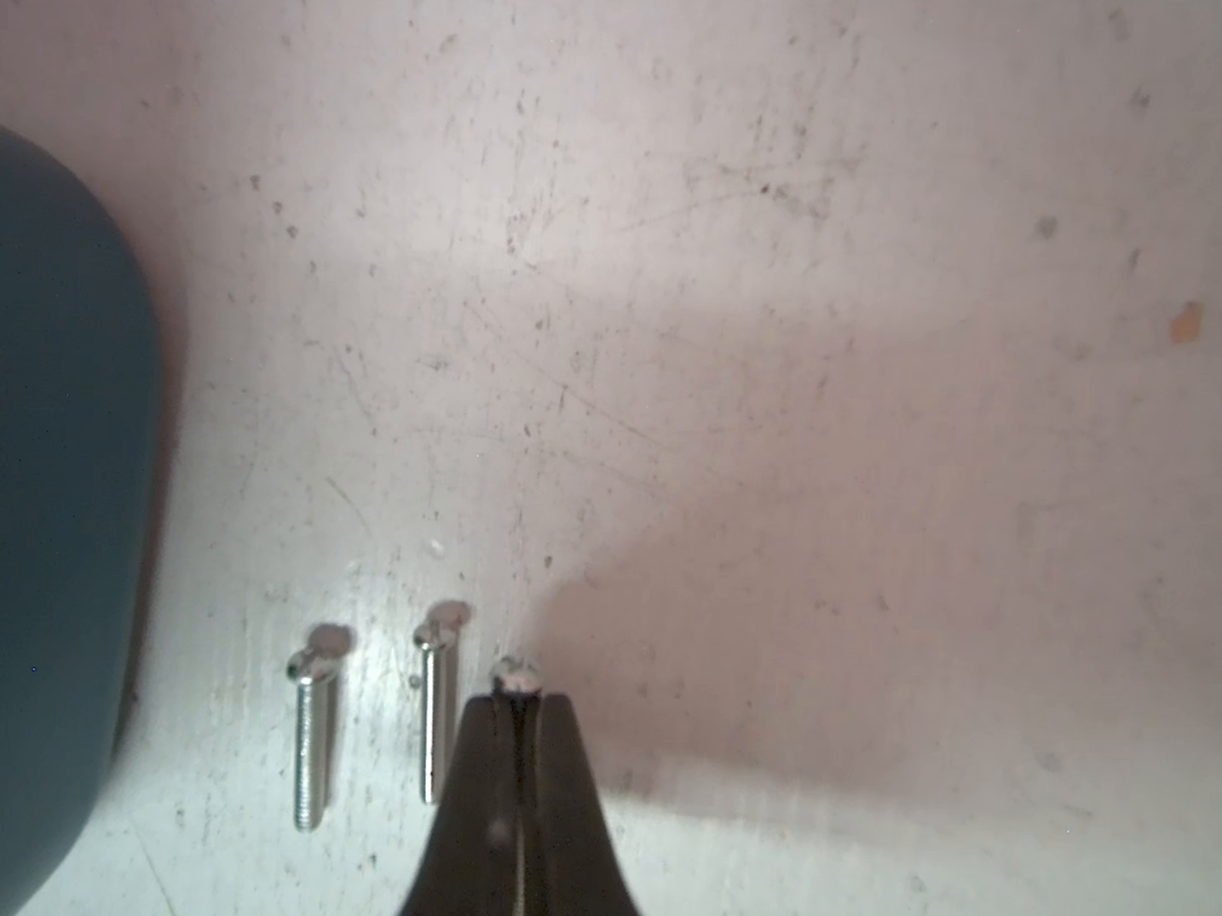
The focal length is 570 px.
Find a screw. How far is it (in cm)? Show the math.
Location: (310, 669)
Opposite edges: (313, 648), (313, 828)
Size in the image = 828 − 648 = 180 px
Actual size ≈ 3.5 cm
Distance from the camera = focal length × actual size / size in the image = 570 × 3.5 / 180 = 11.1 cm
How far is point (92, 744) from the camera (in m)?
0.10
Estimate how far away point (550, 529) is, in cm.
10.7
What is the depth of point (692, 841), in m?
0.11
